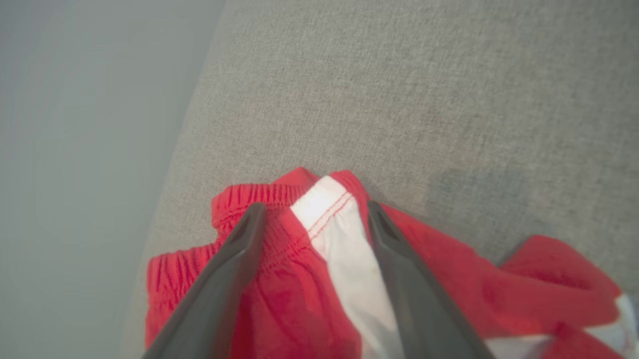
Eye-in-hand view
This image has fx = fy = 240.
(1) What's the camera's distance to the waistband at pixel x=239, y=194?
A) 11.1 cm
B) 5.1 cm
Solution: A) 11.1 cm
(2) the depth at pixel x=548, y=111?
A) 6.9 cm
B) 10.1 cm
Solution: B) 10.1 cm
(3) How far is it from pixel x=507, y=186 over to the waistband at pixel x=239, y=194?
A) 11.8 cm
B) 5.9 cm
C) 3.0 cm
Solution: A) 11.8 cm
